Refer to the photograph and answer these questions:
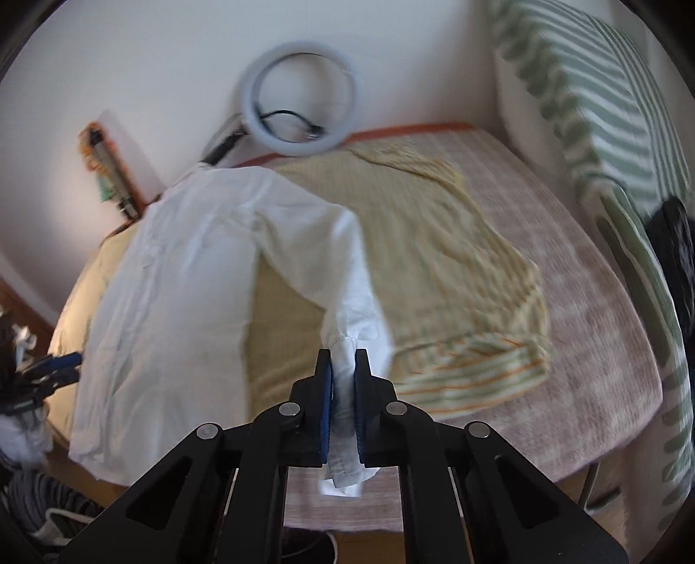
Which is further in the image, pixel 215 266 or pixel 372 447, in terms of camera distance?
pixel 215 266

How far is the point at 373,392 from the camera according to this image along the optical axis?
3.45 inches

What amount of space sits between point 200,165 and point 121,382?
457 mm

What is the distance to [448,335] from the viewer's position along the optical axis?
0.21 meters

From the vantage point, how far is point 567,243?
0.774 feet

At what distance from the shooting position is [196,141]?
500 mm

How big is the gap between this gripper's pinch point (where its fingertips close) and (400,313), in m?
0.11

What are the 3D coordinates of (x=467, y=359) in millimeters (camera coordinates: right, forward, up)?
(99, 191, -58)

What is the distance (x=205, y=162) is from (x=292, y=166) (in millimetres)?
230

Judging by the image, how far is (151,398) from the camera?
0.744ft

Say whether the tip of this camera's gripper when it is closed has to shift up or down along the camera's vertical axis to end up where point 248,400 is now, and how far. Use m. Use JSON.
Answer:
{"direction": "down", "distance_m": 0.065}

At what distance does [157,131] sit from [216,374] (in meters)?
0.60

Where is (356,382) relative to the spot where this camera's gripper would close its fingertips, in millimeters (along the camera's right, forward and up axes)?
(4, -33, 0)

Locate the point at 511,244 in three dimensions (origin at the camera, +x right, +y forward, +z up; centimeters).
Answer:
(18.7, 25.2, 4.6)

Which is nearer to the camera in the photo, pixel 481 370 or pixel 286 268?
pixel 481 370

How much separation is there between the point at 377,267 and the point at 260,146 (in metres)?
0.46

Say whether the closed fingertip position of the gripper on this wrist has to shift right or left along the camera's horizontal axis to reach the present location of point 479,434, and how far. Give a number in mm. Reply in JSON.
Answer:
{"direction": "right", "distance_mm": 38}

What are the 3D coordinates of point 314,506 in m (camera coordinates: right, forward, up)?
(-0.022, 0.156, -0.171)

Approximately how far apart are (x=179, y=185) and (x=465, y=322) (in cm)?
61.8

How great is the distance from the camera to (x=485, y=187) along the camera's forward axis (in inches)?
12.53

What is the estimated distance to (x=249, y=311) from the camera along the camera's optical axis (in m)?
0.27

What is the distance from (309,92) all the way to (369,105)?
12.9 centimetres

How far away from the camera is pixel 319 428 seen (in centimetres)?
7.1

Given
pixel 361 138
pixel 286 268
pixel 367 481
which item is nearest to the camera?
pixel 367 481

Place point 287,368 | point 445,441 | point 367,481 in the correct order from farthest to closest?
point 287,368, point 367,481, point 445,441

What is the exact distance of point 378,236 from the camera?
11.62 inches

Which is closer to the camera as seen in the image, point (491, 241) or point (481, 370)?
point (481, 370)
